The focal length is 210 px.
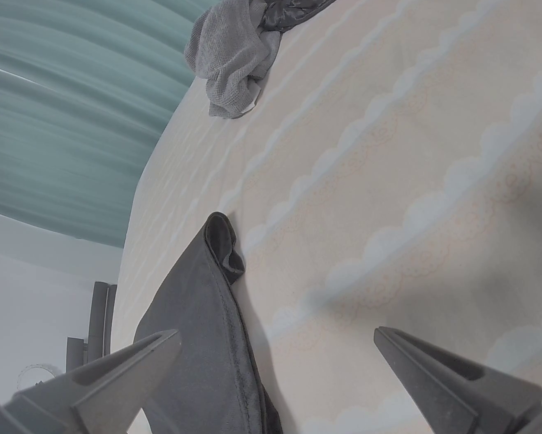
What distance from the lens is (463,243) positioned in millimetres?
76

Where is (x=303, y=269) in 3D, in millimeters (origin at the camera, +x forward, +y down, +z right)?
(141, 35, 22)

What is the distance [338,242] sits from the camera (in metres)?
0.127

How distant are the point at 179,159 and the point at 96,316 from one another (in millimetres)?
2275

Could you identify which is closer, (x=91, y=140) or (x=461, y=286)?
(x=461, y=286)

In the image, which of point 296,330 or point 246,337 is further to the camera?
point 246,337

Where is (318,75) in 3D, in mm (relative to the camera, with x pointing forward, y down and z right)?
(193, -145, 48)

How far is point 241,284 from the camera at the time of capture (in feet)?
0.603

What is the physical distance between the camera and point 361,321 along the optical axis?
0.332 ft

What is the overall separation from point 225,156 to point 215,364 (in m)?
0.251

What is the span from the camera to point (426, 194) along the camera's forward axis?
0.095 meters

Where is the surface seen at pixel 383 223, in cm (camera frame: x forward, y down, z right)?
(10.9, 0.3, 6.2)

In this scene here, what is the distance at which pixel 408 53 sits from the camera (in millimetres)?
120

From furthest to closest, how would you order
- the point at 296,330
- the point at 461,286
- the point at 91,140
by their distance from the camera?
the point at 91,140
the point at 296,330
the point at 461,286

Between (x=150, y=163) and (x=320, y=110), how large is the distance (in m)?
1.222

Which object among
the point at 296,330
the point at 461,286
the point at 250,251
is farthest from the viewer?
the point at 250,251

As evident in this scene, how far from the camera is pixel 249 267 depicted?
183 mm

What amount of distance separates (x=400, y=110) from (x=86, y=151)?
2.036 metres

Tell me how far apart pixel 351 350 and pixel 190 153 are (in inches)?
18.22

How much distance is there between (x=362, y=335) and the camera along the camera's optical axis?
9.8 centimetres

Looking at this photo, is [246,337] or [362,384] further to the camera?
[246,337]

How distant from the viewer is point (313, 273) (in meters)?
0.133

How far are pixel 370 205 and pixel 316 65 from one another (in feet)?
0.586
